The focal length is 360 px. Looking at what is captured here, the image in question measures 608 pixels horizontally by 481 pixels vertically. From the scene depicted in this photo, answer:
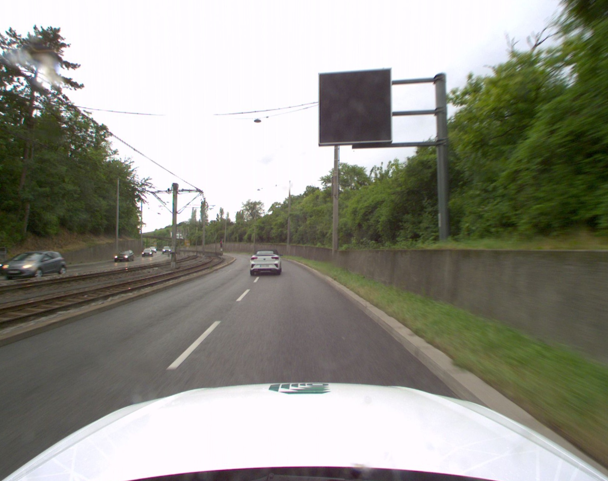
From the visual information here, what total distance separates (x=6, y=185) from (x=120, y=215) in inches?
913

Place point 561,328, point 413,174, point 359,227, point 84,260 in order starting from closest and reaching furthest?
1. point 561,328
2. point 413,174
3. point 359,227
4. point 84,260

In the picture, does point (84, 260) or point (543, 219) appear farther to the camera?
point (84, 260)

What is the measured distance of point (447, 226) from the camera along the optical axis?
12137 millimetres

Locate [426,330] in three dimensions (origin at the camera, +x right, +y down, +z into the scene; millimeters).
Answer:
(1875, 1371, 5657)

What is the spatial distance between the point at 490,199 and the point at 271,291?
23.8ft

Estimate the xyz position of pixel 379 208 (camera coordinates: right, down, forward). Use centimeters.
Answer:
(352, -148, 1726)

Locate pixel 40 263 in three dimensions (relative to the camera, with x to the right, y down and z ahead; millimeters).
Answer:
(-14610, 1283, 19806)

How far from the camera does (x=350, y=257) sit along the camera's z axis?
19.0 meters

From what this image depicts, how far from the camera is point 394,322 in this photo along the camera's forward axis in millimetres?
6524

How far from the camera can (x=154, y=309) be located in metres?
9.20

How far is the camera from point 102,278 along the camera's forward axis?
18483 millimetres

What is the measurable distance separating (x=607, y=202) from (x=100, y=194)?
63.5 metres

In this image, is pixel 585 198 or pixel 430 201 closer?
pixel 585 198

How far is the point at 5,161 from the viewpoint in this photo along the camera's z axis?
106 ft

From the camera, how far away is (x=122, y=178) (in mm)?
54730

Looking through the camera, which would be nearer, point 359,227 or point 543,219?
point 543,219

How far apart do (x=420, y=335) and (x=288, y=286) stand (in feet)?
29.6

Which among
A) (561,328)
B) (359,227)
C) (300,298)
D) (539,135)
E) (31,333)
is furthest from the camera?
(359,227)

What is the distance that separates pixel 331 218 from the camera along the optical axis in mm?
28507

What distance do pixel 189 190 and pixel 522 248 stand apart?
28.1 metres

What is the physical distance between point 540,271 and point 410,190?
10.5 meters

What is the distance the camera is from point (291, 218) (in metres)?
55.2
